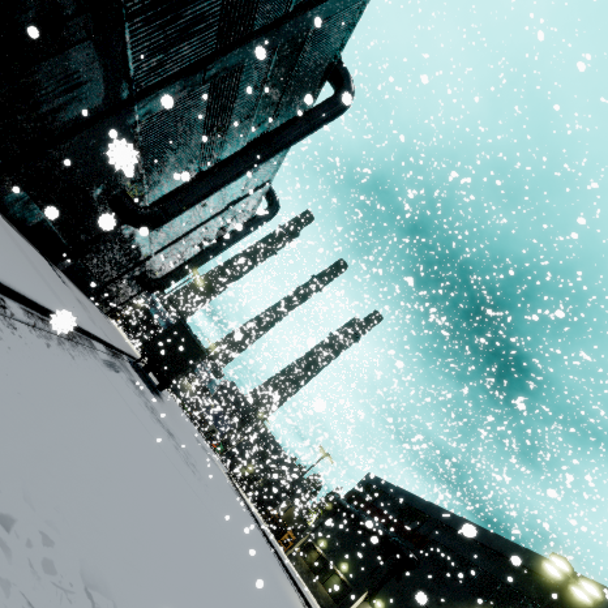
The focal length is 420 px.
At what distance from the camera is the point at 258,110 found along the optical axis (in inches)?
774

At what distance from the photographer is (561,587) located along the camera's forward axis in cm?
1803

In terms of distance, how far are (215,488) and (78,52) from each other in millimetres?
16878

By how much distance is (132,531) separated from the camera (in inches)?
164

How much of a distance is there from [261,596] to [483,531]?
21519 millimetres

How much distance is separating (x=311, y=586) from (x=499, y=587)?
14.1 metres

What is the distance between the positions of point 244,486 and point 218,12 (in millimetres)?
61561

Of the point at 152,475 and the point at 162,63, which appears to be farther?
the point at 162,63

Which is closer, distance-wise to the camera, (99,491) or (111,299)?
(99,491)

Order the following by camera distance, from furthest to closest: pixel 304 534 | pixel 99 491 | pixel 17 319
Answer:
pixel 304 534, pixel 17 319, pixel 99 491

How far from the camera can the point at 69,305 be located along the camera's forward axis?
11835 mm

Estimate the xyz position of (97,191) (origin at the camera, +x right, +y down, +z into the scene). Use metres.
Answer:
(-7.78, -4.16, 15.51)

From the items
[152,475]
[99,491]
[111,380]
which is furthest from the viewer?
[111,380]

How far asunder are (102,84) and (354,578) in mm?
31618

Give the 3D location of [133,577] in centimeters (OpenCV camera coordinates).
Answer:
(-153, 246, 338)

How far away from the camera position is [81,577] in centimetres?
258

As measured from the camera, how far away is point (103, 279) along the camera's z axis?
25140 mm

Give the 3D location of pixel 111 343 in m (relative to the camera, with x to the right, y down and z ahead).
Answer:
(-7.99, 1.67, 16.52)

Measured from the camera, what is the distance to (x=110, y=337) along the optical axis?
62.2 ft

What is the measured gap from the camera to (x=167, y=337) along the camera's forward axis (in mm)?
24170

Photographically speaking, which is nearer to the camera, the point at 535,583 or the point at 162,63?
the point at 162,63

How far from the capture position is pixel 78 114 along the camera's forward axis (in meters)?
11.4

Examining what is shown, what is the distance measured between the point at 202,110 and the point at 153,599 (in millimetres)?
15968
